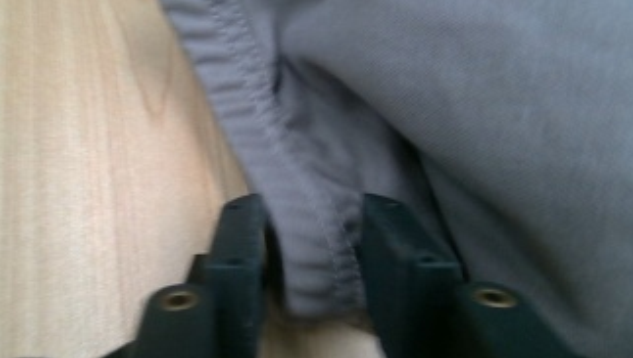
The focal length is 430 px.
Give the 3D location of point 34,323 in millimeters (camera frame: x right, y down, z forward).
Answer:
(-79, 41, 110)

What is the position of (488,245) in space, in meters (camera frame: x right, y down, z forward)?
(0.043, 0.017, 0.112)

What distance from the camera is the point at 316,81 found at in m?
0.133

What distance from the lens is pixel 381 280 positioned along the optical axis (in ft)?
0.280

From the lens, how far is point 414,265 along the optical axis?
7.4 centimetres

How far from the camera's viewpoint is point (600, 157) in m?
0.099

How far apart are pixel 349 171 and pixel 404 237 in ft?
0.142

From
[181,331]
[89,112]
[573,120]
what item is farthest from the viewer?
[89,112]

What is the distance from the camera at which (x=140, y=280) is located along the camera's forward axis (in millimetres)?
122

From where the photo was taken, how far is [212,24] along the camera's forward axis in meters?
0.133

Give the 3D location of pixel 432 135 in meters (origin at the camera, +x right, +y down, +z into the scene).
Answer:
(0.028, -0.010, 0.108)

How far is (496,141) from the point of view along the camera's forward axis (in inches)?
3.99

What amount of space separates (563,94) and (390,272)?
0.195 feet

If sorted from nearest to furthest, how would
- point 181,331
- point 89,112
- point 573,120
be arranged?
point 181,331
point 573,120
point 89,112

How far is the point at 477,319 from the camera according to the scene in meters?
0.065

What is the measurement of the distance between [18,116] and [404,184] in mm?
127

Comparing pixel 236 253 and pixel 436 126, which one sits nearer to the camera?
pixel 236 253

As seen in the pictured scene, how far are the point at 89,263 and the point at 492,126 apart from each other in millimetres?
116

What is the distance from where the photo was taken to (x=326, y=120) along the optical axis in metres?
0.131

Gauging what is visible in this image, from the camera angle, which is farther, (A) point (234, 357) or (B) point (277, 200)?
(B) point (277, 200)

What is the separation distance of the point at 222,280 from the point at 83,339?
6.9 cm
